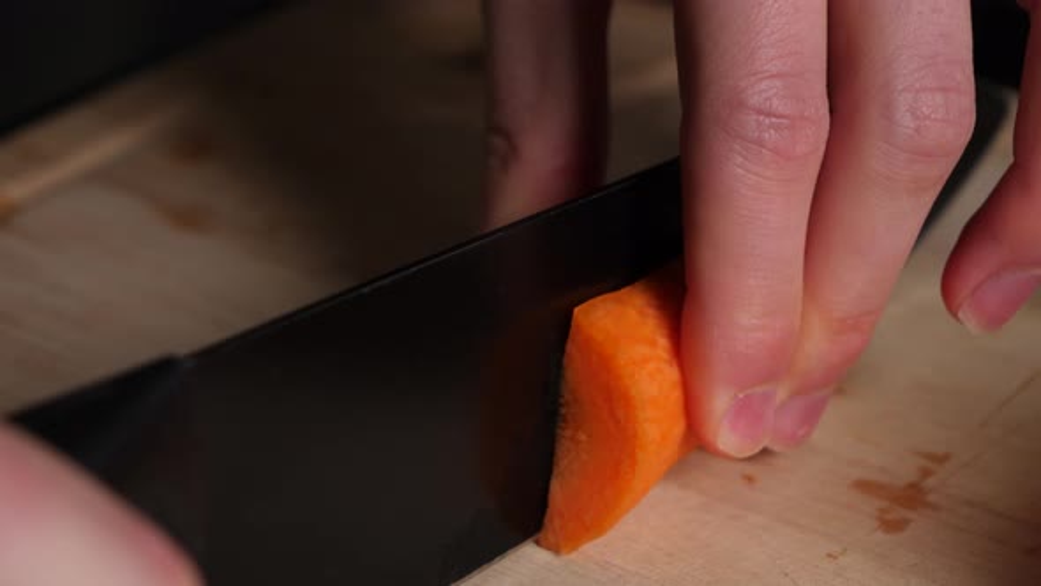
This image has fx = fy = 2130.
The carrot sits 315 millimeters from the camera.
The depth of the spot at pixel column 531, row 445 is 323 millimeters.
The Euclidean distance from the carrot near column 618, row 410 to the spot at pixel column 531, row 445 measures 16 millimeters.
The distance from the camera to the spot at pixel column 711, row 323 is 317 millimeters.
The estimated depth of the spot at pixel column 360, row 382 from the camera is 292 millimeters.
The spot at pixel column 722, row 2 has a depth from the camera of 310 millimeters.
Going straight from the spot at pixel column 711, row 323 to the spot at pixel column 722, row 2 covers 47 millimeters.
